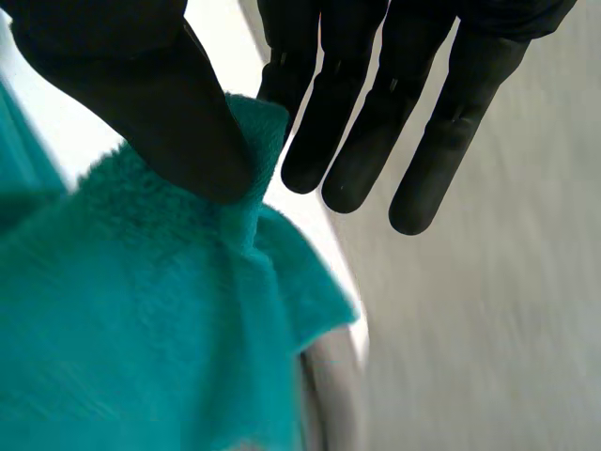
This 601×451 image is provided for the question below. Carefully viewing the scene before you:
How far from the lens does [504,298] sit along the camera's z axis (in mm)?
611

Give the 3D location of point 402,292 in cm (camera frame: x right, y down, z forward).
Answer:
(19.0, 12.7, 67.0)

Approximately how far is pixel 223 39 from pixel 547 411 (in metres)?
0.80

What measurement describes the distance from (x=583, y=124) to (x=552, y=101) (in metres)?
0.05

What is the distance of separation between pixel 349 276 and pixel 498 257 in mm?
251

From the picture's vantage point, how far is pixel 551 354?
1.980 ft

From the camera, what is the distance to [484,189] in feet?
1.93

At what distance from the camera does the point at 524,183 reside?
0.57 m

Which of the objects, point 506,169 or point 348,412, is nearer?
point 348,412

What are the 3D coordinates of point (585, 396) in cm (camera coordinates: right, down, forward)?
(47.0, 28.5, 59.9)

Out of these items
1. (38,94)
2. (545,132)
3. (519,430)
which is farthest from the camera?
(519,430)

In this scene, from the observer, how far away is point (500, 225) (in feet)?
1.94

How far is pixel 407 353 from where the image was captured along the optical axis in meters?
0.69

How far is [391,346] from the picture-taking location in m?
0.70

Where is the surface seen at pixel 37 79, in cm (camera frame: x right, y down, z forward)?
(-17.4, -9.6, 24.5)

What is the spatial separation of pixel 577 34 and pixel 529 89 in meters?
0.09

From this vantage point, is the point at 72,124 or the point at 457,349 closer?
the point at 72,124

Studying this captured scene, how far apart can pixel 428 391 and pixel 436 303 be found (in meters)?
0.18

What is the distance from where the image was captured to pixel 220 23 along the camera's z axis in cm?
55.1

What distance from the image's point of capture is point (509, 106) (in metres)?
0.55

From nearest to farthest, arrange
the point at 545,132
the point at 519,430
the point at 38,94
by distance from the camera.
the point at 38,94 → the point at 545,132 → the point at 519,430

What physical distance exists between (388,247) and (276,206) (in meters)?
0.25
